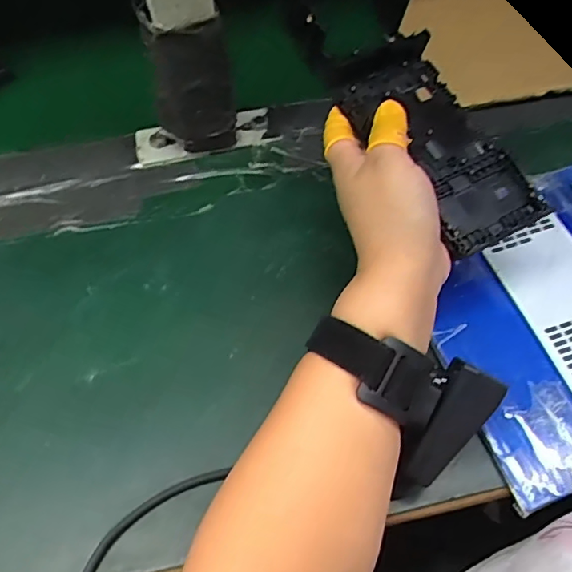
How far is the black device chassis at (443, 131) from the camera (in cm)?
35.7
